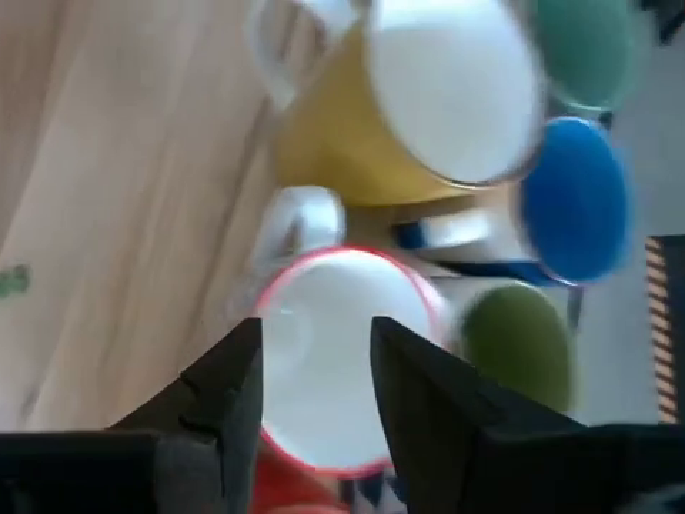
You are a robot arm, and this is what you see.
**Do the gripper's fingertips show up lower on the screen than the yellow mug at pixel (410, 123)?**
yes

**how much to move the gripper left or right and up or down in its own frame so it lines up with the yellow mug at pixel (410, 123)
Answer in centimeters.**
3.9 right, 4.2 up

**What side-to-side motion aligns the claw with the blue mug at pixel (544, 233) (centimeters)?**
13.4 right

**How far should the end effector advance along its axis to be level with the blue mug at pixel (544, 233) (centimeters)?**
14.4

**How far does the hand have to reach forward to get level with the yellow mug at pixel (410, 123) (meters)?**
0.083

